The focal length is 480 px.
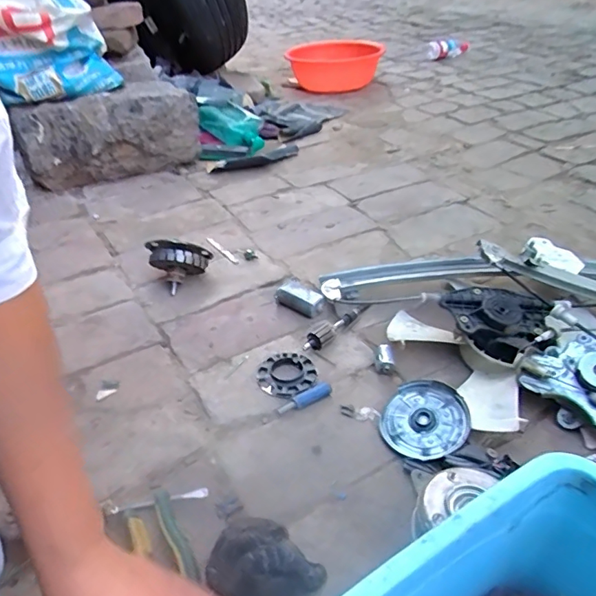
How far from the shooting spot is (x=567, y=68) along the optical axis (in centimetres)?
170.8

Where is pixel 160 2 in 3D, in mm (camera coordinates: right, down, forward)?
(-492, -1054, 1728)

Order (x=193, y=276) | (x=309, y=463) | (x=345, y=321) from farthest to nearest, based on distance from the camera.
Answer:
(x=193, y=276)
(x=345, y=321)
(x=309, y=463)

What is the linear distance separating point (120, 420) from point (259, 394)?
169 mm

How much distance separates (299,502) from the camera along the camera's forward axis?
0.494 metres

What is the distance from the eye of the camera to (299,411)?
0.590 metres

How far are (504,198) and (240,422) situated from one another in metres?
0.783

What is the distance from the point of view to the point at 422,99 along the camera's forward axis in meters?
1.719

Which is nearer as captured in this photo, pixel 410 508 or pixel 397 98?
pixel 410 508

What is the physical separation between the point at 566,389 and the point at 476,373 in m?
0.101

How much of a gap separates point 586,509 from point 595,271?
1.727 ft

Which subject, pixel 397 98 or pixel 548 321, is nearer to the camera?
pixel 548 321

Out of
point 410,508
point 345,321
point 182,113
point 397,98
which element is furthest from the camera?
point 397,98

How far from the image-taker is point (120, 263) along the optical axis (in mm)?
876

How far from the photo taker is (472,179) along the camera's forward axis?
115.1 centimetres

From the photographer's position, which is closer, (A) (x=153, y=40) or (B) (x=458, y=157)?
(B) (x=458, y=157)

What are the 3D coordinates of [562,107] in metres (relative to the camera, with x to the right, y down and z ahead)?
(0.758, -0.547, 1.389)

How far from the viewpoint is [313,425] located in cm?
57.8

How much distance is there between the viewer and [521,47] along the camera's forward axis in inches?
83.40

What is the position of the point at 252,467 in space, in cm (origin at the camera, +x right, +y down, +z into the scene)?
(-4.9, 18.5, 53.0)

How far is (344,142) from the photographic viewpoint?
1388 millimetres

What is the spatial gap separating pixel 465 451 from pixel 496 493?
197mm

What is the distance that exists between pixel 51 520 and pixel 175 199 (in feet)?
2.850
